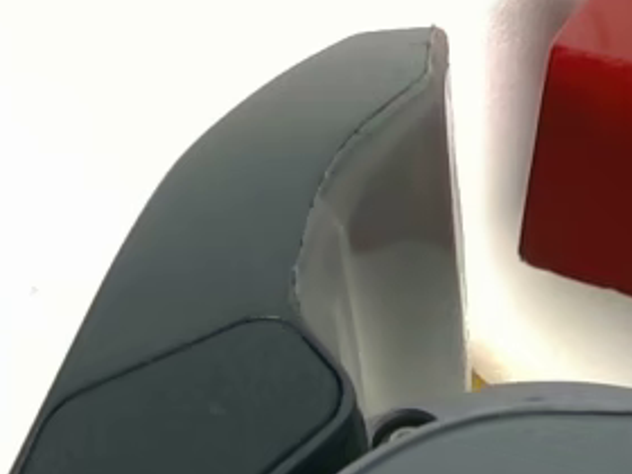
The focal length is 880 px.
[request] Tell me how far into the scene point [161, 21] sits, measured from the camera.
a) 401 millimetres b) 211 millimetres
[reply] b
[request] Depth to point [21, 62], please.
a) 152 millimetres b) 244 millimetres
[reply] b
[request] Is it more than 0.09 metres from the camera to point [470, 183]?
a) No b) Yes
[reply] b
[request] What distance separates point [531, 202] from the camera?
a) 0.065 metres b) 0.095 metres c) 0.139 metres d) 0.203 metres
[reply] c
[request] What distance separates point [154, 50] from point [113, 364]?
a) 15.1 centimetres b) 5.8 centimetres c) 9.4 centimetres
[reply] a
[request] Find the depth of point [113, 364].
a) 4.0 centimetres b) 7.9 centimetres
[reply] b
